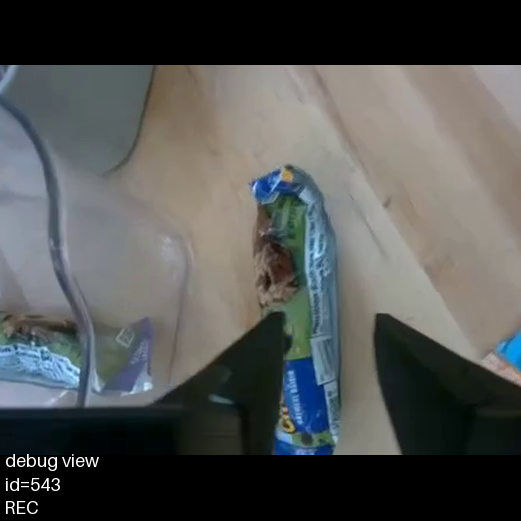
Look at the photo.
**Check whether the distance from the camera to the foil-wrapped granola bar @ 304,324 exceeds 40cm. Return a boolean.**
false

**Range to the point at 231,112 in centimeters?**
18.9cm

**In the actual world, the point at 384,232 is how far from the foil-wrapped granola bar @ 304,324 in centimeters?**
5.9cm

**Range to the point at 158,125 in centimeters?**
19.6cm

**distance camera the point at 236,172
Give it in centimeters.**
18.7cm

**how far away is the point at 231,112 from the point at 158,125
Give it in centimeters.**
3.8cm

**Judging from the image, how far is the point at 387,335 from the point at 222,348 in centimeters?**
10.8cm

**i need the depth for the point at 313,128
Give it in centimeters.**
18.1cm

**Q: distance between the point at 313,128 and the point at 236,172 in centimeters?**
4.4cm

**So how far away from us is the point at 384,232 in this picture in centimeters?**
17.1cm

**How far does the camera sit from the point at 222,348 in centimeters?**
18.2cm

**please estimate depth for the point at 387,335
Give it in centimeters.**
8.8cm

